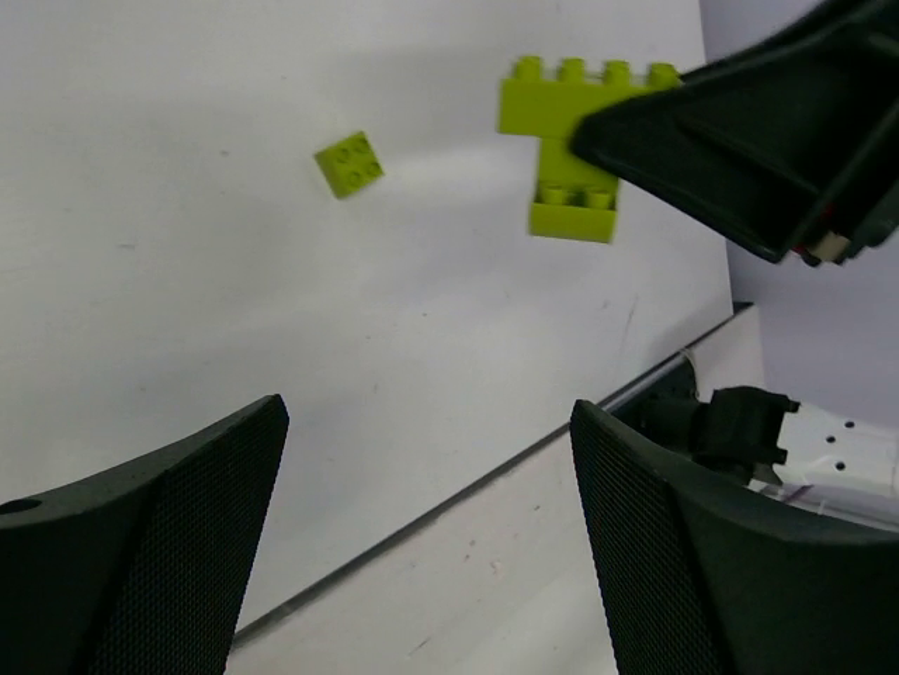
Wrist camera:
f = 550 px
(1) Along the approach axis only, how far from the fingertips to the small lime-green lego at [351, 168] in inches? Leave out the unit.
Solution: 8.9
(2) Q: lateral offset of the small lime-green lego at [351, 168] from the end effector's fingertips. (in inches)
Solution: 2.3 left
